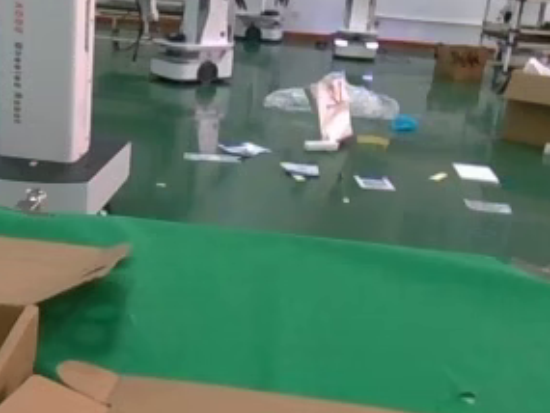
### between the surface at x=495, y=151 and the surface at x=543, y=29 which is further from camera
the surface at x=543, y=29

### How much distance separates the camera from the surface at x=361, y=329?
0.61 meters

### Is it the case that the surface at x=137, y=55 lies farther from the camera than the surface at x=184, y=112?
yes

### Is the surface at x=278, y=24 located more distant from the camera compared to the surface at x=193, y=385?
yes

